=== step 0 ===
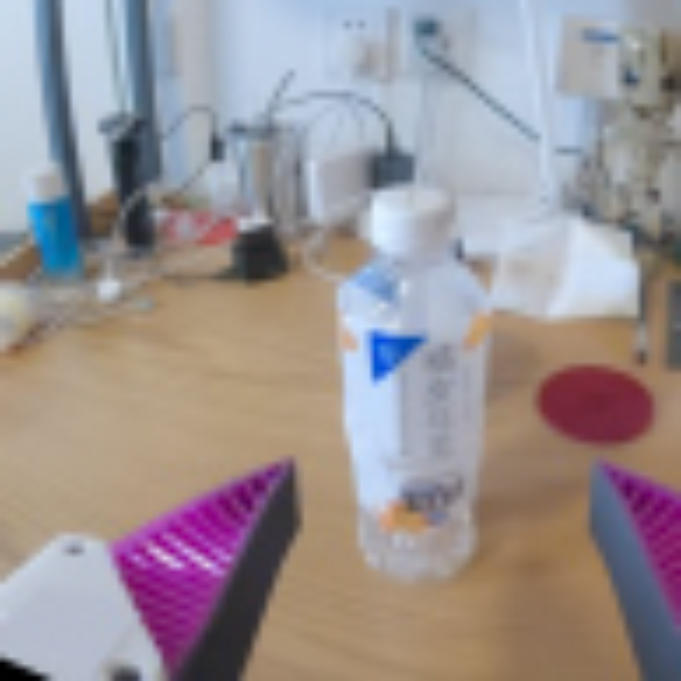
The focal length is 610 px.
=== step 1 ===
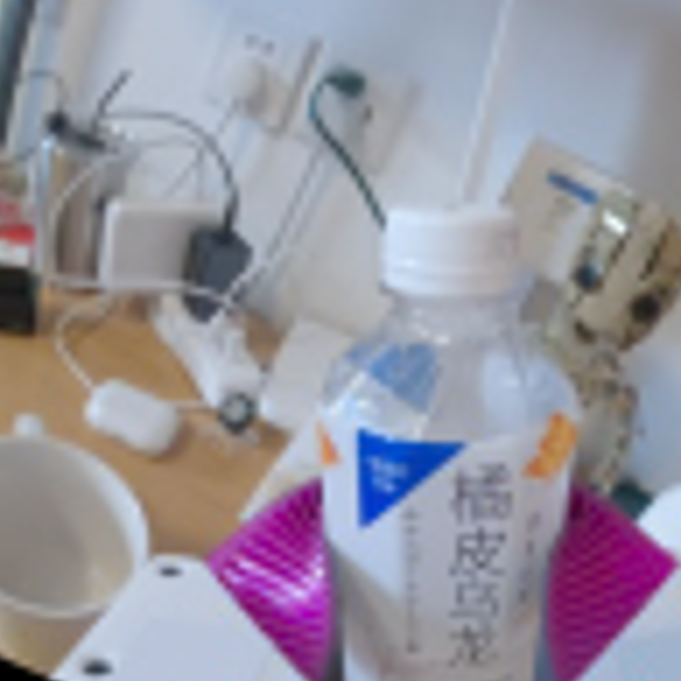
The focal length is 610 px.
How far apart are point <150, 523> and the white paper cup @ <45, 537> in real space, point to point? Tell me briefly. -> Roughly 0.074 m in a straight line.
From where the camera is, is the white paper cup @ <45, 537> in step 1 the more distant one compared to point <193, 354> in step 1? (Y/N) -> N
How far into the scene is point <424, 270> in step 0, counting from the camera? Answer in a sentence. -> That's 0.219 m.
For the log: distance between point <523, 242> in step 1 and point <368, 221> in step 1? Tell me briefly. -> Around 0.137 m, point to point.
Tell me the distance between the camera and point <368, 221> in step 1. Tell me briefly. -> 0.492 m from the camera.
